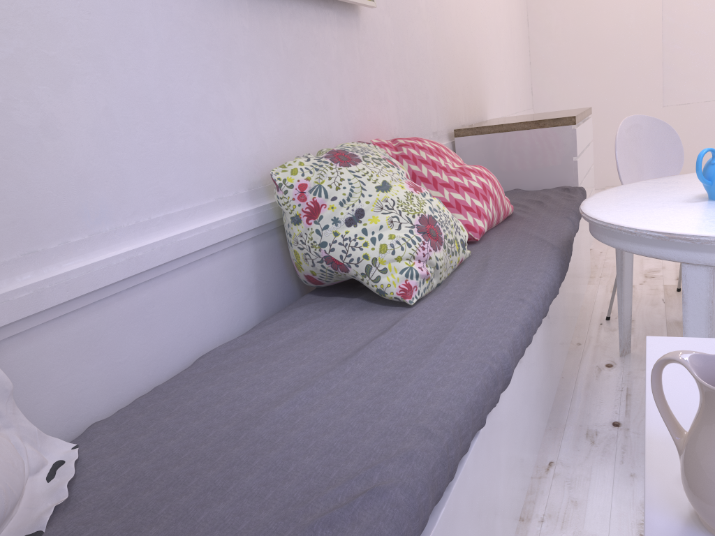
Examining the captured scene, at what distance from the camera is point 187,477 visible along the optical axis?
3.19ft

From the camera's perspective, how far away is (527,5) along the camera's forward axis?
19.4 feet

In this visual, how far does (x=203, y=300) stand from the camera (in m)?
1.59

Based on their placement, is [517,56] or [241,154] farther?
[517,56]

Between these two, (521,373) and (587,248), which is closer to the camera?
(521,373)

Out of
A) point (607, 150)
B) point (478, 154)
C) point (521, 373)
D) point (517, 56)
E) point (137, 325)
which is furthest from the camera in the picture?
point (607, 150)

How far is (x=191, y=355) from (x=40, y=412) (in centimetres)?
43

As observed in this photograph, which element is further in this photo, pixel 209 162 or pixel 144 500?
pixel 209 162

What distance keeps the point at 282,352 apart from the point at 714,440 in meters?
1.06

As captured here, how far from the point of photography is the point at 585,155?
12.1ft

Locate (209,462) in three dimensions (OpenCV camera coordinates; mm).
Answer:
(-241, 317, 1009)

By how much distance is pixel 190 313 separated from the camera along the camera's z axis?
155cm

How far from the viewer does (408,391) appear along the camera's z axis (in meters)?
1.16

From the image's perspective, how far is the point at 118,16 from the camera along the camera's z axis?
4.43 feet

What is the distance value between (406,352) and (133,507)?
65cm

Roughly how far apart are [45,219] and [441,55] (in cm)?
274

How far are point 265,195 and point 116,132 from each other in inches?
22.3

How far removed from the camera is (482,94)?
4297 millimetres

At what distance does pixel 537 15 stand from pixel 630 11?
81 cm

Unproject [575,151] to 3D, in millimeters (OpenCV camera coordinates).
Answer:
(1147, -613, 3266)

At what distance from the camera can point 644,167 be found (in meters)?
2.68

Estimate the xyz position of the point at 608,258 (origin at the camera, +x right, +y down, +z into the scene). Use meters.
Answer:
(1.46, -0.05, 3.60)

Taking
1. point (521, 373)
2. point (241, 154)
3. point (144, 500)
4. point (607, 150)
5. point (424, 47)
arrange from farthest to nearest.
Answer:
point (607, 150), point (424, 47), point (241, 154), point (521, 373), point (144, 500)
